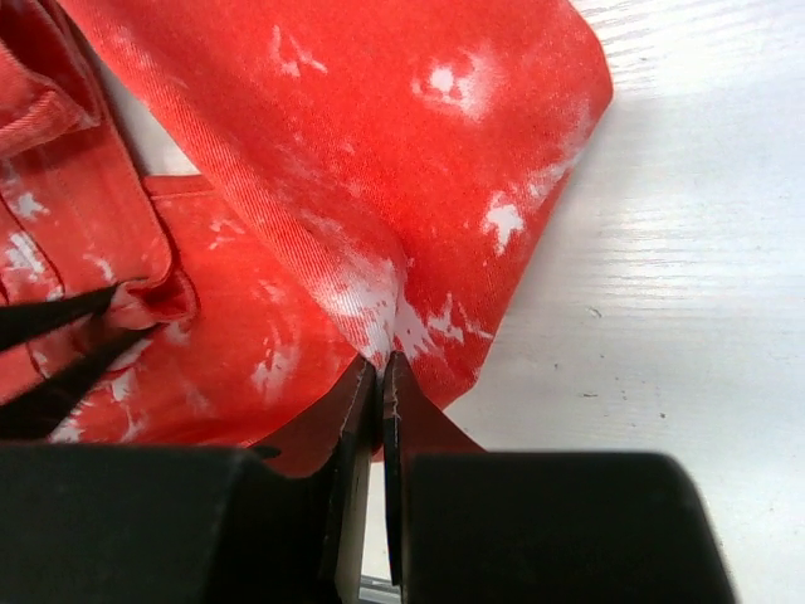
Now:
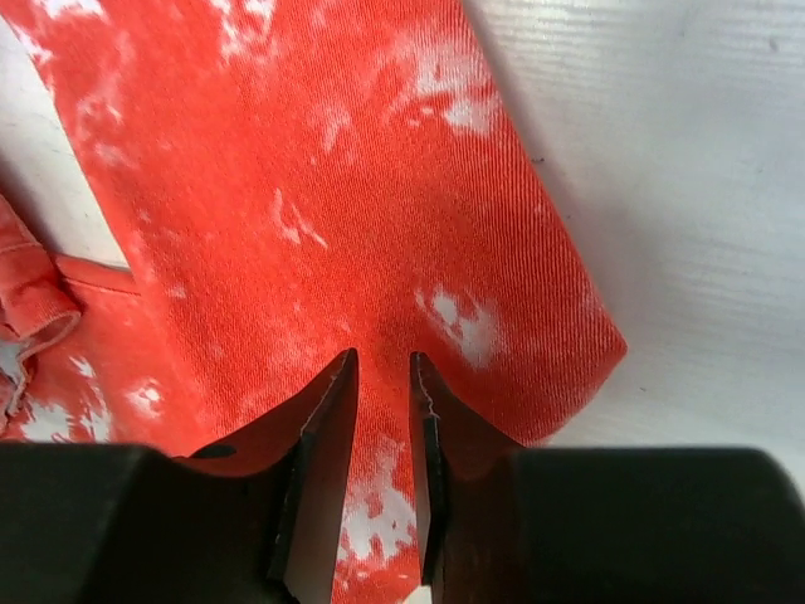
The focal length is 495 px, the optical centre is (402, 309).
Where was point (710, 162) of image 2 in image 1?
out of view
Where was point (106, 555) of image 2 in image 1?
on the gripper
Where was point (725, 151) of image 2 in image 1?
out of view
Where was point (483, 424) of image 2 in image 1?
on the gripper
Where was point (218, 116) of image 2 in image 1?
out of view
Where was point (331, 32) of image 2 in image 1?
out of view
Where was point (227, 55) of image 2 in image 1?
out of view
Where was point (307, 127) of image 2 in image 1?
out of view
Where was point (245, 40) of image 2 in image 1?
out of view
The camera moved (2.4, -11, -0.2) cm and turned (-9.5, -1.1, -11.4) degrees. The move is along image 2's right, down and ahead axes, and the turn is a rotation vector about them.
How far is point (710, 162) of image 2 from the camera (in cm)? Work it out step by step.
Match in image 1: out of view, so can't triangulate
Estimated depth ≈ 11.1 cm
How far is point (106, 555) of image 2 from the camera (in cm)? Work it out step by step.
Match in image 1: it moves with the camera, so can't triangulate
Estimated depth ≈ 3.3 cm
